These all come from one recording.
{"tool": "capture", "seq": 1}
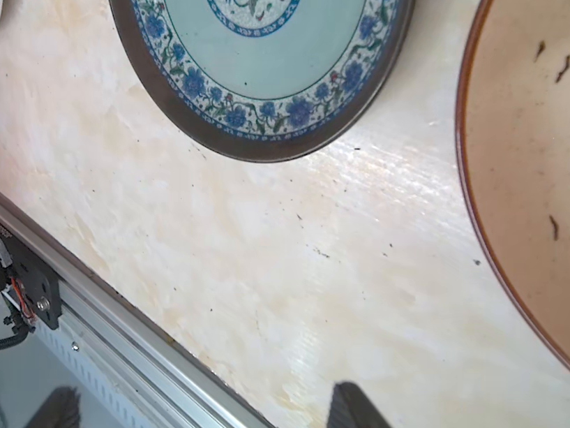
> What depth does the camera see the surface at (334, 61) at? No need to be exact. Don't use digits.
Eighteen centimetres
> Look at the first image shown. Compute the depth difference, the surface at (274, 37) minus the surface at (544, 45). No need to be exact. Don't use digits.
Five centimetres
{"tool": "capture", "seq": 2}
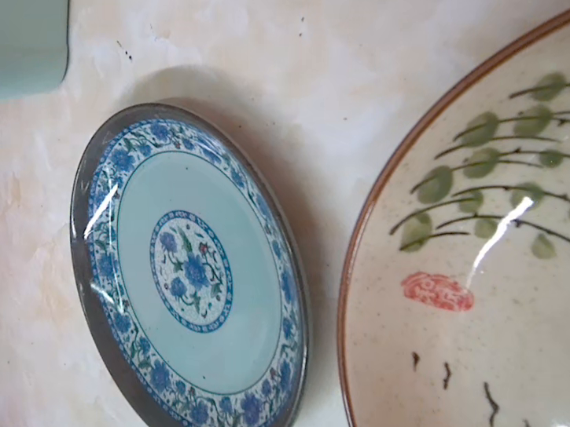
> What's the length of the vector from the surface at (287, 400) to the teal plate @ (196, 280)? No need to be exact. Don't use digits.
Six centimetres
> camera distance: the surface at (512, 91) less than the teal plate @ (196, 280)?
Yes
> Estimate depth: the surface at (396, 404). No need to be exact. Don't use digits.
Seventeen centimetres
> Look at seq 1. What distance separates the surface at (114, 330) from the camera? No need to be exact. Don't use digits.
Forty centimetres
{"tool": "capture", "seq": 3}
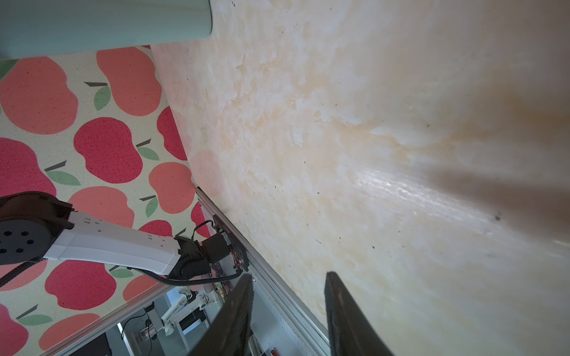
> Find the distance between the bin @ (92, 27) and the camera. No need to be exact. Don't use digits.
Seventeen centimetres
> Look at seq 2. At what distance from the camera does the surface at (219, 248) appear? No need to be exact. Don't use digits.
Twenty-three centimetres
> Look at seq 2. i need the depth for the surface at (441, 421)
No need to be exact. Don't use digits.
Eighteen centimetres
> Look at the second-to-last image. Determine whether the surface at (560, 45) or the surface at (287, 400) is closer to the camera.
The surface at (560, 45)
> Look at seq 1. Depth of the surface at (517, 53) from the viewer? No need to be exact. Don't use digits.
Thirteen centimetres
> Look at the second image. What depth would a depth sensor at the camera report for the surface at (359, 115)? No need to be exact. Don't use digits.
Eighteen centimetres
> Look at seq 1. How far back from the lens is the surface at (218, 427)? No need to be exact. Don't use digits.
Thirty-six centimetres
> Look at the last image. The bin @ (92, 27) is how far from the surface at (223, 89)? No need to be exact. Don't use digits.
Twelve centimetres
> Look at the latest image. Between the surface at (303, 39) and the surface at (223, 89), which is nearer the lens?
The surface at (303, 39)
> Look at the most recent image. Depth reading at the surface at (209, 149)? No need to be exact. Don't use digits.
Forty-one centimetres
